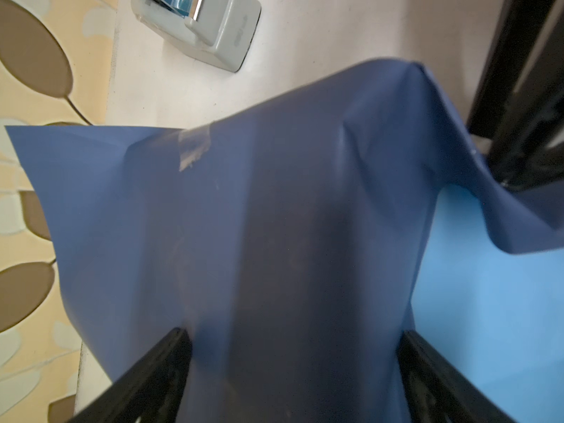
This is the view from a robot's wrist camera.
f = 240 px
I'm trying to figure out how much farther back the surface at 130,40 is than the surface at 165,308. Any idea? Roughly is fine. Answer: 24cm
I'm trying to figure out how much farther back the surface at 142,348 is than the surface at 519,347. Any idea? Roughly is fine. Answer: 3cm
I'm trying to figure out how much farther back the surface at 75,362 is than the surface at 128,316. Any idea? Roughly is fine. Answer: 32cm
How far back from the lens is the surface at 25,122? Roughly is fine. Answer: 36cm
